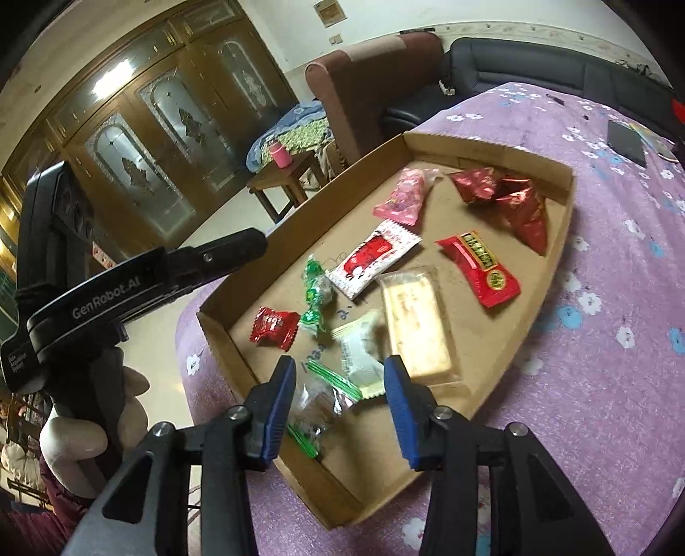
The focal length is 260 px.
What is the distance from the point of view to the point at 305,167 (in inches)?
50.21

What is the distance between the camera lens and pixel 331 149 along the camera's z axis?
4.572 feet

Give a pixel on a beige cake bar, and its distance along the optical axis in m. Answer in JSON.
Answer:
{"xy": [415, 329], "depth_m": 0.154}

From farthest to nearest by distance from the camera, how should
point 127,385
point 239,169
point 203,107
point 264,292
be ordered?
1. point 239,169
2. point 203,107
3. point 264,292
4. point 127,385

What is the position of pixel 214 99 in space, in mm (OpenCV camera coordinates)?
(-1375, -2179, 2079)

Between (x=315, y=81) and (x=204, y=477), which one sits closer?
(x=204, y=477)

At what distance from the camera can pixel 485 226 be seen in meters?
0.190

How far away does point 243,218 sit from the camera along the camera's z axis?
230.0 centimetres

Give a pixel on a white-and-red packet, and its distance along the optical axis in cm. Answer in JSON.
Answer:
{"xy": [370, 257], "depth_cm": 19.9}

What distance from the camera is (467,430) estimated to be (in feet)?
0.211

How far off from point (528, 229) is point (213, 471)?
8.98 inches

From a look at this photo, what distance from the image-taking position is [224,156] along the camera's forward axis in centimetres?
253.7

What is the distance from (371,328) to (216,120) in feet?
10.492

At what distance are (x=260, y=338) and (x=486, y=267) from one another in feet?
0.579

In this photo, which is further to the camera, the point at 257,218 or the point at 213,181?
the point at 213,181

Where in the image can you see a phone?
[627,143]

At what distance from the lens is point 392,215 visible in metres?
0.216

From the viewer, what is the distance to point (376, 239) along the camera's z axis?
20.7 cm

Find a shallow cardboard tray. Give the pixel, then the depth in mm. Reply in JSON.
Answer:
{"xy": [487, 148], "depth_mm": 203}

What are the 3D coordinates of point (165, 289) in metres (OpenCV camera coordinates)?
(-0.072, -0.002, 0.093)

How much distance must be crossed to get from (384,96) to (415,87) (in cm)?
26.2

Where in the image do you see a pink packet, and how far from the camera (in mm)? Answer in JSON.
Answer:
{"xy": [405, 195], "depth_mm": 215}
